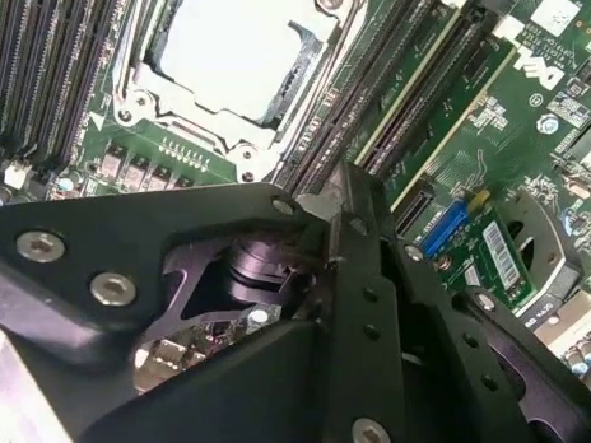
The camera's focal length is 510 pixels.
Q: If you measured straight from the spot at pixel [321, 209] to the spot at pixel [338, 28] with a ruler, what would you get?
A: Approx. 3.1 in.
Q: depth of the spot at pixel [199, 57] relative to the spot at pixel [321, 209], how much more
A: Approx. 2.0 in.
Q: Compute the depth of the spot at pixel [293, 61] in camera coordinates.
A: Approx. 7.3 in.
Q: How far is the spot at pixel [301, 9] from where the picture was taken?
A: Approx. 6.9 in.
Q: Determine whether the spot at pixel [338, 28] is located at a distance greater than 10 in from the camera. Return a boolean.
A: False
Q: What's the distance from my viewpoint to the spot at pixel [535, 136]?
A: Approx. 7.8 in.
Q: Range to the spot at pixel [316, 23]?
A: Approx. 7.0 in.
